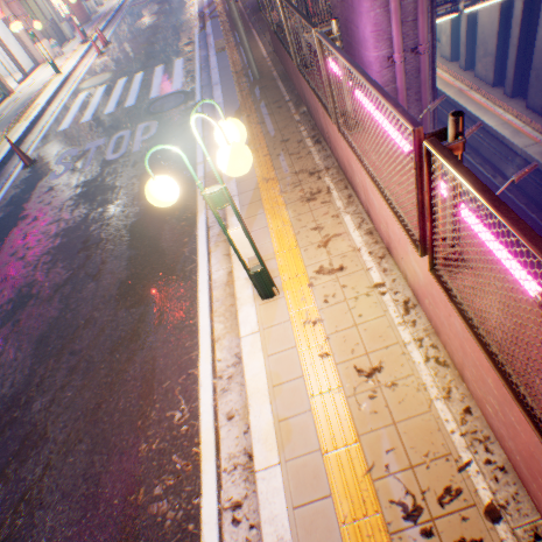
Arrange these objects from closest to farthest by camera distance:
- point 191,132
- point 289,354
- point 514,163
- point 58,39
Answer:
point 289,354
point 191,132
point 514,163
point 58,39

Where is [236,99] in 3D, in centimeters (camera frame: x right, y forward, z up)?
(-84, 893, 424)

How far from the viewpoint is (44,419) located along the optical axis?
4.84 m

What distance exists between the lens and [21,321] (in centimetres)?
619

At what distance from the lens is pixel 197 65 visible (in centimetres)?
1236

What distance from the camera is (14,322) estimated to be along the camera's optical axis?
6230 millimetres

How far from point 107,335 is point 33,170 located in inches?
283

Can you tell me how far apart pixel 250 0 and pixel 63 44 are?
38.3 feet

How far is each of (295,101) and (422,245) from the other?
6.18 m

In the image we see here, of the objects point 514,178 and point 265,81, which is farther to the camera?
point 265,81

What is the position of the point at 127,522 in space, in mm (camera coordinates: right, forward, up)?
(-1267, 3772, -2250)

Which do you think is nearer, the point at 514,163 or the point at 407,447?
the point at 407,447

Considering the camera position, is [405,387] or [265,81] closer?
[405,387]

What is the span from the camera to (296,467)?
11.0 ft

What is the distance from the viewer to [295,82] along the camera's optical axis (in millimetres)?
7721

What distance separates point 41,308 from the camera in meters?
6.25

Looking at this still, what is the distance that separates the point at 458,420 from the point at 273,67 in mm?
9575

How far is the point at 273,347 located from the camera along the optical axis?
13.6ft

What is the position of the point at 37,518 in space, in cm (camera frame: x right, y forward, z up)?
(-221, 410, -235)

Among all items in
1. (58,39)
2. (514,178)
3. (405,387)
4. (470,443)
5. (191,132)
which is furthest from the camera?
(58,39)

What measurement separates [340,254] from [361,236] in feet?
1.28

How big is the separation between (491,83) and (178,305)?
1865cm

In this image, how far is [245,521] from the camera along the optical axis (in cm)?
342
